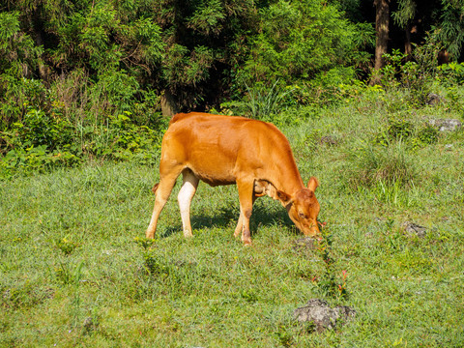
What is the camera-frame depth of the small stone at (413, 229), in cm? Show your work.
Opposite edges: (402, 226), (426, 233)
Actual span across the line of sight: about 33.1 cm
Span in pixels = sqrt((426 - 402)^2 + (233 - 226)^2) = 25 px
Focal length: about 1100 px
Distance from the camera = focal length * actual span / span in pixels = 1100 * 33.1 / 25 = 1456.4 cm
